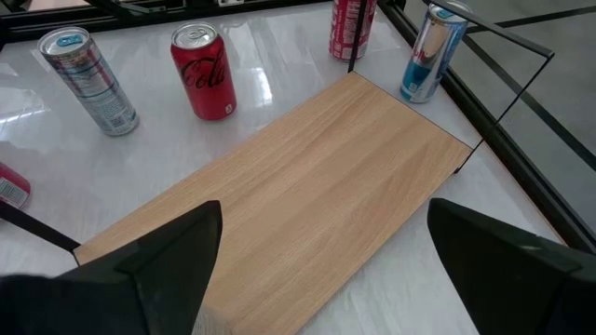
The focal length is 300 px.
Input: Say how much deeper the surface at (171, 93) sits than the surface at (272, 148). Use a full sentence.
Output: The surface at (171, 93) is farther from the camera than the surface at (272, 148) by 12.5 cm.
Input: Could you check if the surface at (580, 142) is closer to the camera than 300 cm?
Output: Yes
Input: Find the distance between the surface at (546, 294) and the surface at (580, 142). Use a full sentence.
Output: distance from the surface at (546, 294) to the surface at (580, 142) is roughly 196.9 cm
